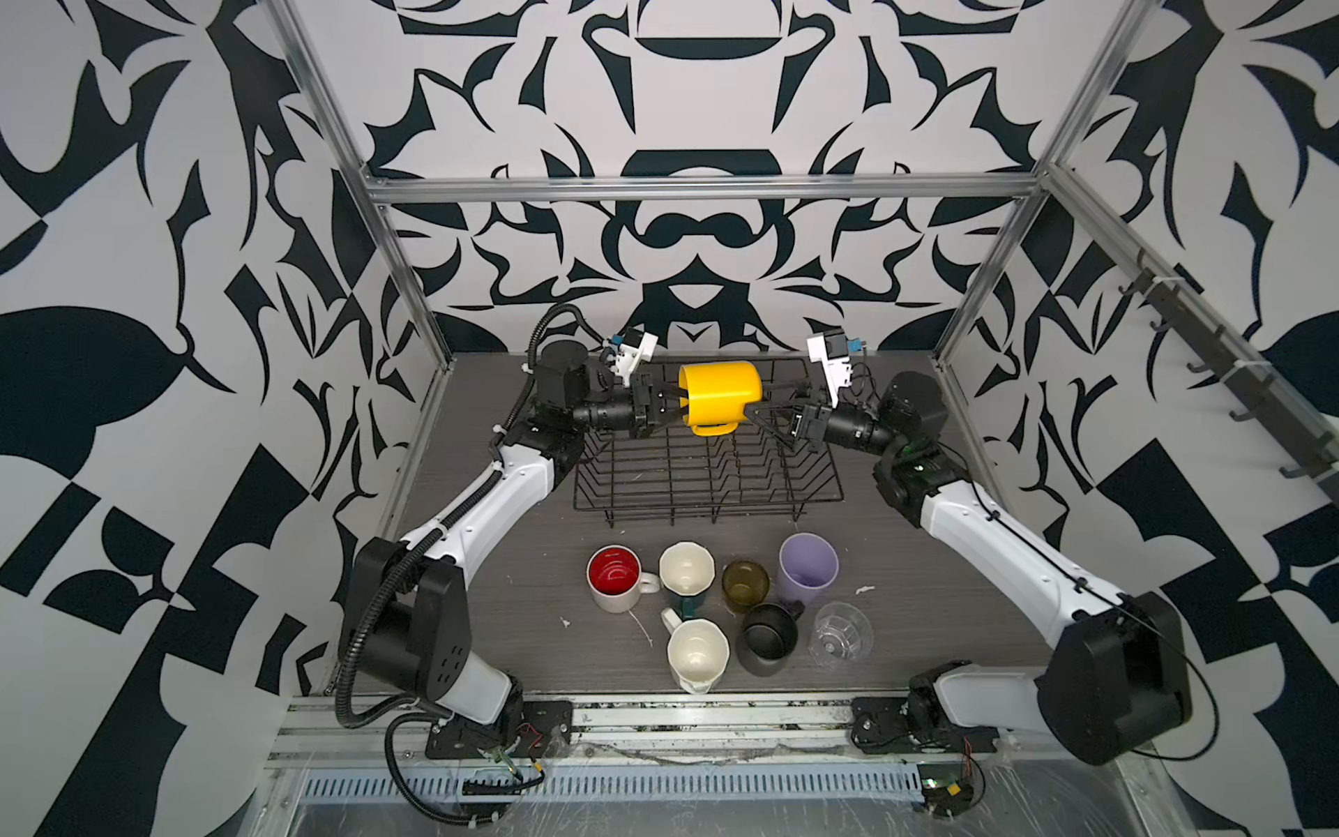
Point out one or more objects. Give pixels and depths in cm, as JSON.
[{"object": "lilac plastic cup", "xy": [807, 560], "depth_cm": 81.4}, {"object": "black mug", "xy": [765, 643], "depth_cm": 82.9}, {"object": "amber glass cup", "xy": [745, 585], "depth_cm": 87.6}, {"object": "cream faceted cup teal base", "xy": [687, 572], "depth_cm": 87.8}, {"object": "clear glass cup", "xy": [843, 635], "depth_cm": 83.1}, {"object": "cream ceramic mug", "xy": [698, 650], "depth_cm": 81.1}]
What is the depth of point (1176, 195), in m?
0.712
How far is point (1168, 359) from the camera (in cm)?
73.6
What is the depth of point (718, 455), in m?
0.999
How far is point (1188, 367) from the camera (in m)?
0.631
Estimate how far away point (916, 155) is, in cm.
92.8
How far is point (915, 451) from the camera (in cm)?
62.3
